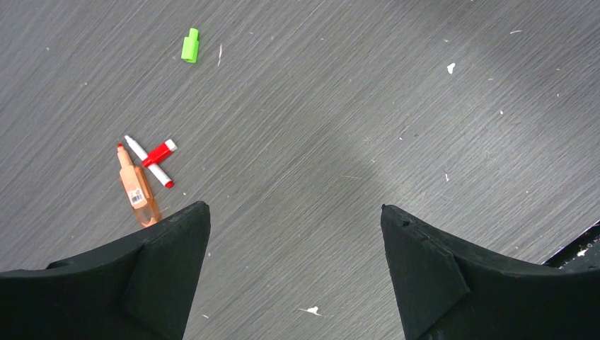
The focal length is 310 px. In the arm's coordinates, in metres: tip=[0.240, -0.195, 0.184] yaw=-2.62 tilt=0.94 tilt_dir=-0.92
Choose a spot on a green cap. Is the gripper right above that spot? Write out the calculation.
Green cap: at (190, 40)
Where the gripper would land: (327, 198)
Offset right in the picture ≈ -0.145 m
Offset up in the picture ≈ 0.171 m
Picture right, in the arm's axes = (cos(yaw), sin(yaw)) = (cos(-2.62), sin(-2.62)) = (-0.867, -0.498)
Picture up, in the arm's axes = (-sin(yaw), cos(yaw)) = (0.498, -0.867)
Move = offset right · picture right + offset up · picture up = -0.145 · (-0.867, -0.498) + 0.171 · (0.498, -0.867) = (0.211, -0.076) m
Target = tip + move = (0.240, -0.195) + (0.211, -0.076) = (0.451, -0.271) m
Length of the move = √(0.211² + (-0.076)²) = 0.224 m
Lined up (within 0.02 m)? 0.224 ≥ 0.02, so no
